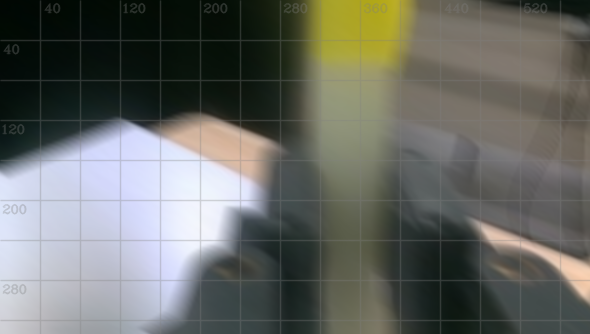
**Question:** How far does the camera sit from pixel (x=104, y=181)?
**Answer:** 0.459m

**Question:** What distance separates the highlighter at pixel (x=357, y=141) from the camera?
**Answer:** 0.088m

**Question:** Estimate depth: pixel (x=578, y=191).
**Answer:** 1.670m

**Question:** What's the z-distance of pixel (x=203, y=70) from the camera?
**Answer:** 1.059m

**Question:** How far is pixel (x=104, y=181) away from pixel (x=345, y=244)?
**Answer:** 0.406m

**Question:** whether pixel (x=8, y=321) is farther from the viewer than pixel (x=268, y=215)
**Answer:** yes

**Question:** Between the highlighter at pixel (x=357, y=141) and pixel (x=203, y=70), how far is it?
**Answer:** 1.008m

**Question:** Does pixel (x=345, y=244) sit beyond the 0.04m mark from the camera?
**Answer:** yes

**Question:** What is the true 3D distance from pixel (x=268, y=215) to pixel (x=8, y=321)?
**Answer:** 0.303m

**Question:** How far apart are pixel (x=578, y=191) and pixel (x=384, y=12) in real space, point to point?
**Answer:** 1.829m

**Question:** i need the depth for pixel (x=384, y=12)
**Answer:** 0.082m

